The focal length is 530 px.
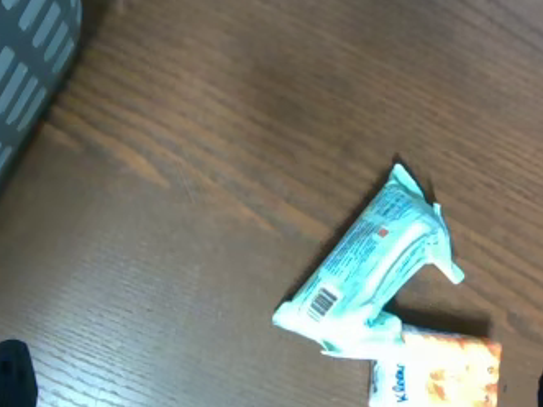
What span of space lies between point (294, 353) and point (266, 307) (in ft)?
0.112

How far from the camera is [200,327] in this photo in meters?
0.337

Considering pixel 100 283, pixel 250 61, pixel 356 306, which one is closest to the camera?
pixel 356 306

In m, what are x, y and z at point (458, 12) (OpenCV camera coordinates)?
(0.135, -0.138, 0.375)

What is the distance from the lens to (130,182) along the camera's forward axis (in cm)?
33.8

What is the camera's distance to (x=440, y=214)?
0.359 metres

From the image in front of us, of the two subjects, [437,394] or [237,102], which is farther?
[237,102]

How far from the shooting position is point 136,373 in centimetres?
33.0

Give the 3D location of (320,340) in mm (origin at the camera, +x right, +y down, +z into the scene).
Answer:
(30, 82, 323)

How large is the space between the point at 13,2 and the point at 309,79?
200mm

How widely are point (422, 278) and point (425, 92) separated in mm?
128

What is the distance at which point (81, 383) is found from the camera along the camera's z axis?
1.070ft

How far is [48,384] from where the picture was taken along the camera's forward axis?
0.324 meters

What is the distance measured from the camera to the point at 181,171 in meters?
0.343

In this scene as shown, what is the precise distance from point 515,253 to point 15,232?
12.94 inches

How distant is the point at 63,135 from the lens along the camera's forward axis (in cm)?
33.5

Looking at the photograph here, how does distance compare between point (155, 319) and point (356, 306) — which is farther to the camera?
point (155, 319)

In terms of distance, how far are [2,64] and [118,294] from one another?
160 mm

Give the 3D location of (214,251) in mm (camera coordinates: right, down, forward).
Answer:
(-36, 30, 342)

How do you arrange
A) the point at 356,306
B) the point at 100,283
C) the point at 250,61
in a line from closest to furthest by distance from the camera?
the point at 356,306 < the point at 100,283 < the point at 250,61

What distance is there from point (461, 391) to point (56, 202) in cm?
27.3

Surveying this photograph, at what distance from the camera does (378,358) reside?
0.327 m
